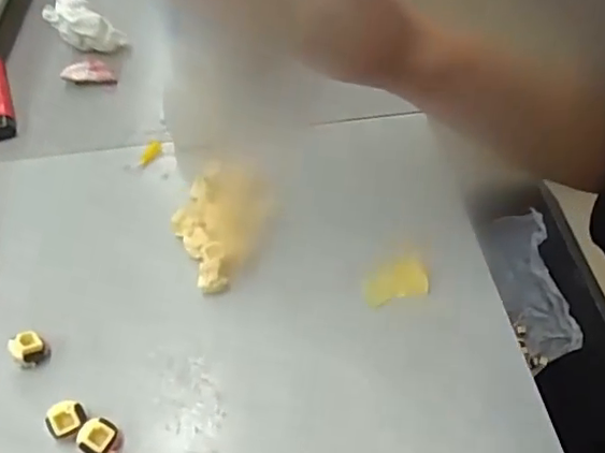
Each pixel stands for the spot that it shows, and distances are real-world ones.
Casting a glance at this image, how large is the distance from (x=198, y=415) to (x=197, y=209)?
0.399 ft

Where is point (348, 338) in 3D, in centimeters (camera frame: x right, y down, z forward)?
(2.4, 5.9, 32.1)

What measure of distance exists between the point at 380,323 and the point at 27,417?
0.178m

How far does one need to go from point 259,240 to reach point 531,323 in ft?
2.618

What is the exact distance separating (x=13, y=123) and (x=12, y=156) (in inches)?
0.97

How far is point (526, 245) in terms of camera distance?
1064 mm

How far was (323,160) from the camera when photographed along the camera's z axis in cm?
45.1

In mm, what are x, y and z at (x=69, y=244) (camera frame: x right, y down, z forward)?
(-133, 11, 364)

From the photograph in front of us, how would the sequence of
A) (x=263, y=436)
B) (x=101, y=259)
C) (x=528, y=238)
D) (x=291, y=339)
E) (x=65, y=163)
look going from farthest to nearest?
(x=528, y=238), (x=65, y=163), (x=101, y=259), (x=291, y=339), (x=263, y=436)

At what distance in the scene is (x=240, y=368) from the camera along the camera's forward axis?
1.018ft

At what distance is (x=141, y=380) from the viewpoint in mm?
309

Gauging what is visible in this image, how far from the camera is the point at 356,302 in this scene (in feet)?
1.091

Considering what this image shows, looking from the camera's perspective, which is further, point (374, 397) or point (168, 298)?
point (168, 298)

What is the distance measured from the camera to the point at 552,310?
0.978 meters

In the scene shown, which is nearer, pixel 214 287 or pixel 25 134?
pixel 214 287

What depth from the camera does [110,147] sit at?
0.414 m

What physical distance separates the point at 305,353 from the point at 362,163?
18.3 centimetres

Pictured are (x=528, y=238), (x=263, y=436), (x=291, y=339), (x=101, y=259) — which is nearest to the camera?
(x=263, y=436)

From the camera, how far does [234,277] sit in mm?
337

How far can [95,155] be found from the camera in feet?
1.332

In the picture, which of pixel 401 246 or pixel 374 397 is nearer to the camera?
pixel 374 397

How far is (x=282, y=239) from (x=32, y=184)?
0.527 ft

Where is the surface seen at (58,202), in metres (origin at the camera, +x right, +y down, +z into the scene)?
(-0.145, -0.014, 0.381)
